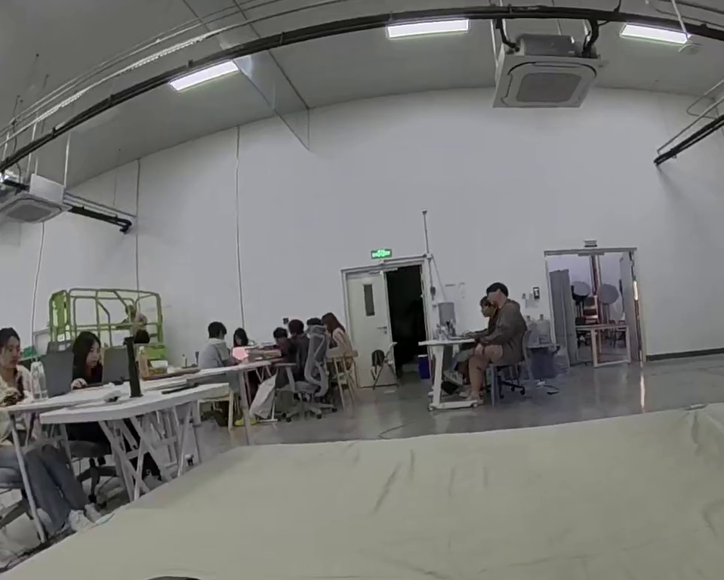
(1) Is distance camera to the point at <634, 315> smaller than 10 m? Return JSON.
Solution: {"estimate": true}
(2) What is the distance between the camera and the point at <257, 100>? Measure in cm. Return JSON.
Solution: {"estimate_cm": 747.8}
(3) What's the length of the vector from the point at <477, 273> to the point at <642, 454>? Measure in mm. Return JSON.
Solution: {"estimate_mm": 6394}
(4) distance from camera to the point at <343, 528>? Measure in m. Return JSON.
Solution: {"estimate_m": 0.726}
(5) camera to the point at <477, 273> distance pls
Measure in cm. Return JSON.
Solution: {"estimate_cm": 706.6}
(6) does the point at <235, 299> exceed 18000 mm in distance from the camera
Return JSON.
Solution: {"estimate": false}
